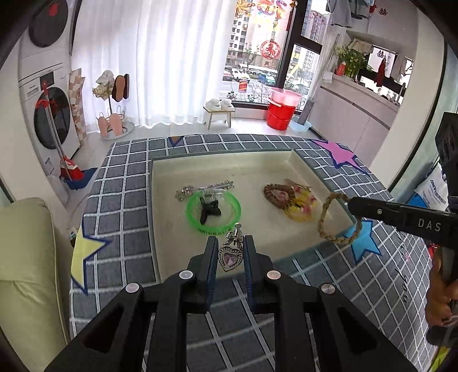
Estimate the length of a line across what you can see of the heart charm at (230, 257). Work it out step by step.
Physical size: about 1.8 cm
Edge pixels: (230, 246), (230, 270)
Size in the image = 270 - 246 = 24 px
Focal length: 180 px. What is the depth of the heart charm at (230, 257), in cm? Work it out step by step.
Distance from the camera = focal length * physical size / size in the image = 180 * 1.8 / 24 = 13.5 cm
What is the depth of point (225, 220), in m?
0.243
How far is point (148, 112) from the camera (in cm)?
150.0
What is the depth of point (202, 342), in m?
0.132
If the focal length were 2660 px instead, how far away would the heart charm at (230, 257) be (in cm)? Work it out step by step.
Distance from the camera = focal length * physical size / size in the image = 2660 * 1.8 / 24 = 199.5 cm
